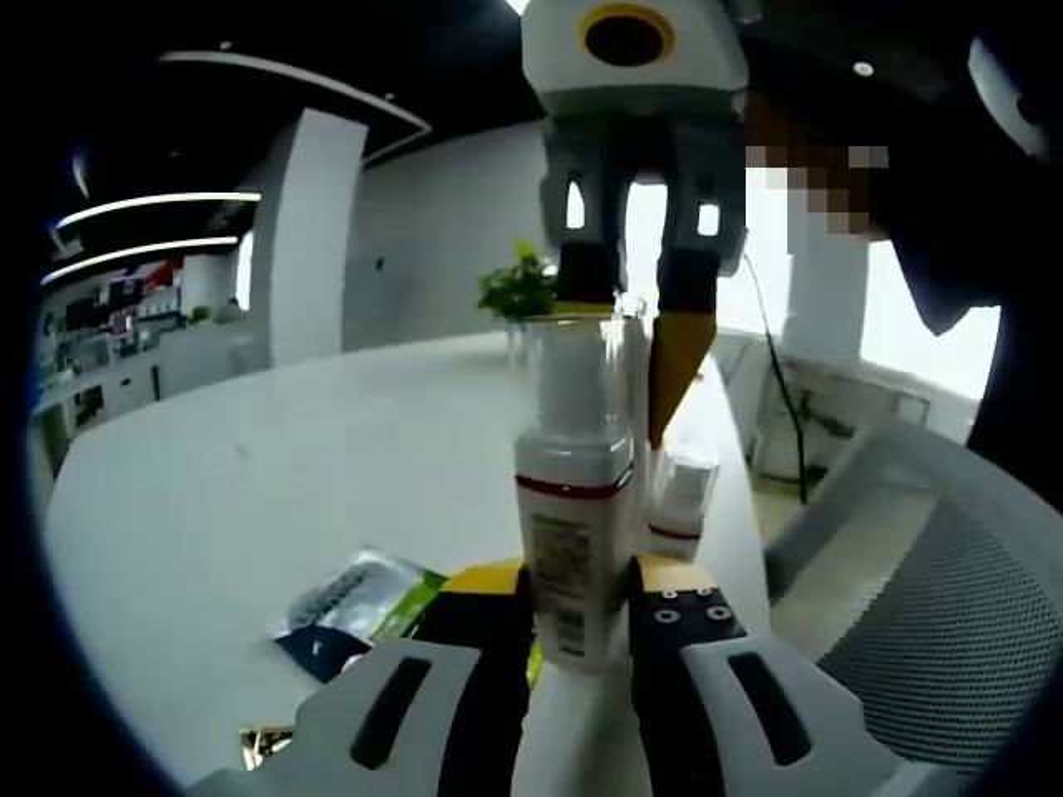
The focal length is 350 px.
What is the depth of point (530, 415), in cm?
8.1
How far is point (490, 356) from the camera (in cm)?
109.7
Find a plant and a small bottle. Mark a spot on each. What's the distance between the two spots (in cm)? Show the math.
Plant: pixel (519, 291), depth ≈ 101.6 cm
Small bottle: pixel (573, 452), depth ≈ 7.9 cm
Offset in the image plane ≈ 39.1 cm
Depth offset = 101.6 − 7.9 = 93.7 cm
Total distance = √(offset in the image plane² + depth offset²) = √(39.1² + 93.7²) = 101.5 cm
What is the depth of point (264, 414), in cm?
44.3
